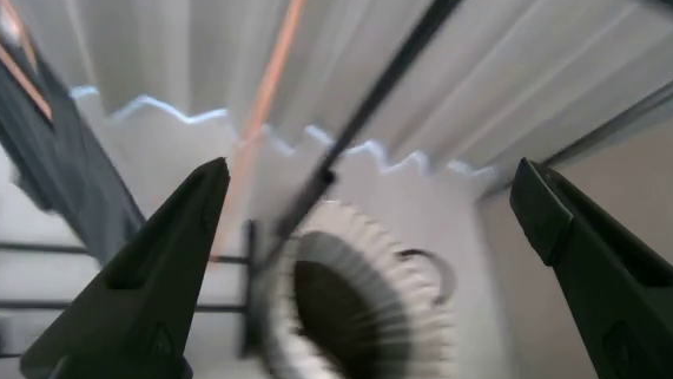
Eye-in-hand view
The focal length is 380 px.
Would pixel 501,334 be more than 200 centimetres from the camera in this shot? Return a boolean.
false
Pixel 364,344 — depth?
106.3 centimetres
For pixel 435,363 and pixel 505,241, which is farther from the camera?
pixel 505,241
I wonder if pixel 503,70 is further away from the camera than pixel 495,5. Return a boolean.
true
Depth estimate for pixel 316,220, please.
93.8 centimetres
